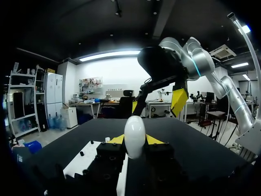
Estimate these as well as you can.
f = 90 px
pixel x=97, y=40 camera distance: 237 cm.
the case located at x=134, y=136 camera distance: 10 cm.
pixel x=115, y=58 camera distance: 304 cm.
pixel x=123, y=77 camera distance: 306 cm.
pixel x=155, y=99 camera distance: 301 cm.
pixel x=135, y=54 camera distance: 298 cm.
